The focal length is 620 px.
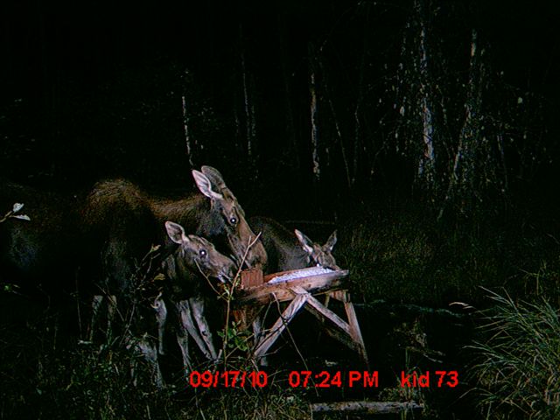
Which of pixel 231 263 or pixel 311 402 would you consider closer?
pixel 311 402

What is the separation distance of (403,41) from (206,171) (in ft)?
12.7

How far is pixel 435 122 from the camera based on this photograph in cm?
903

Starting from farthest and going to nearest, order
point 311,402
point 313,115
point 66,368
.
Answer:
point 313,115 > point 311,402 > point 66,368

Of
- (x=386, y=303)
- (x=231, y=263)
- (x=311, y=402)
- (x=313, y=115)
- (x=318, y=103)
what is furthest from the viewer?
(x=318, y=103)

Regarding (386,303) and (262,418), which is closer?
(262,418)

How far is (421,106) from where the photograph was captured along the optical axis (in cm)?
869

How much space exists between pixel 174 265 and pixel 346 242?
12.8 ft

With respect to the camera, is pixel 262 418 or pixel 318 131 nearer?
pixel 262 418

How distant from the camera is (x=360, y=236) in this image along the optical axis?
10.1 m

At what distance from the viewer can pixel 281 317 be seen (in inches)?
205

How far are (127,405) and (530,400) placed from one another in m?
2.99

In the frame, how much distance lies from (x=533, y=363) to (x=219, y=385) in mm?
2534

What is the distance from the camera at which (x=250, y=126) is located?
19.8 meters

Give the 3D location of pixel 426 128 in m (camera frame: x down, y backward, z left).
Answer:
(-1.23, -9.28, -2.21)

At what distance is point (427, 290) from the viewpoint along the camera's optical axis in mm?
8906

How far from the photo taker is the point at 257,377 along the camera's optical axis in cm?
483

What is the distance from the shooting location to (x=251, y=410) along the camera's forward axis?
464cm

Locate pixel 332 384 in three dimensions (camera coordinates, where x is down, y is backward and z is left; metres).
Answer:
(1.72, -6.06, -0.51)

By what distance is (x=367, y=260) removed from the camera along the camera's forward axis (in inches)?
383

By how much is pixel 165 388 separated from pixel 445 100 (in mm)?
6337

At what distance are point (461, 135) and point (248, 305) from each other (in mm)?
4567

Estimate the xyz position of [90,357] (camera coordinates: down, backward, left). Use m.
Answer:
(1.08, -4.52, 1.39)
